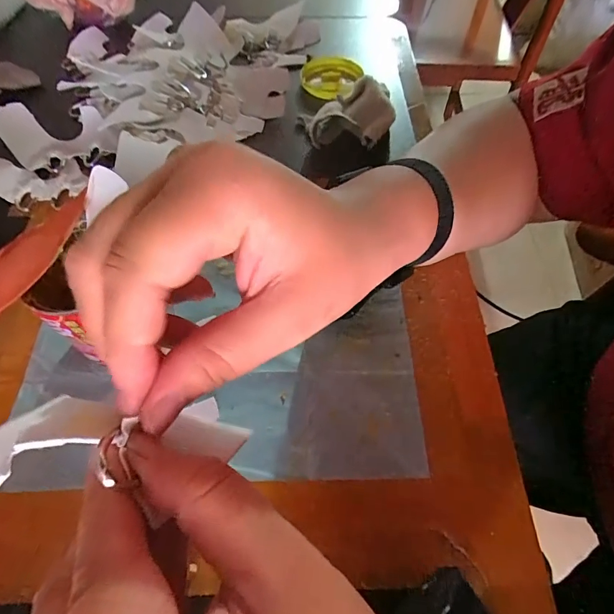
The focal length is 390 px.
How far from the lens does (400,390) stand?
0.251m

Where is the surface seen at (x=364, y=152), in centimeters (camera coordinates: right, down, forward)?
(5.3, -14.1, 36.2)

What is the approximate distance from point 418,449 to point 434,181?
154mm

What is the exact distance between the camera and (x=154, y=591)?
9.2cm

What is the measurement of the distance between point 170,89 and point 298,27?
0.194 m

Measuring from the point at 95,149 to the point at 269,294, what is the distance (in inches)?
12.09

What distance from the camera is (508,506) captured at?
0.215 metres

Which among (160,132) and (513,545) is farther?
(160,132)

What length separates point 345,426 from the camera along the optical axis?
240 millimetres

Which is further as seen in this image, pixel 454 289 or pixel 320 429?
pixel 454 289

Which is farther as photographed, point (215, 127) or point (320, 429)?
point (215, 127)

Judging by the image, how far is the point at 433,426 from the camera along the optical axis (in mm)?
238

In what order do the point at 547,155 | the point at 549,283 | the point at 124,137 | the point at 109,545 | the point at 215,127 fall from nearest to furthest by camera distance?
the point at 109,545 < the point at 547,155 < the point at 124,137 < the point at 215,127 < the point at 549,283

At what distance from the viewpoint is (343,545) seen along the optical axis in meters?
0.207

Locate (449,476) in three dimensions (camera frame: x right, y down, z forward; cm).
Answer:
(8.0, 9.6, 22.3)

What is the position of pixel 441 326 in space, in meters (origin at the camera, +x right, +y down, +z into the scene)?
(0.094, 0.014, 0.276)

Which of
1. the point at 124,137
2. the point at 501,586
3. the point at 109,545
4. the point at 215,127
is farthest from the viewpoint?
the point at 215,127

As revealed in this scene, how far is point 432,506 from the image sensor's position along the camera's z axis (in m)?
0.216

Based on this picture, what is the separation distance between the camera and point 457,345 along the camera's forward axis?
26.7 centimetres

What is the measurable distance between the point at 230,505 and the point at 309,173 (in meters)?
0.336

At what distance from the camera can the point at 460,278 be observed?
0.298 meters

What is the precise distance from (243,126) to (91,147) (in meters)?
0.138

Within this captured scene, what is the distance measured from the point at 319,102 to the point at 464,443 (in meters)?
0.339
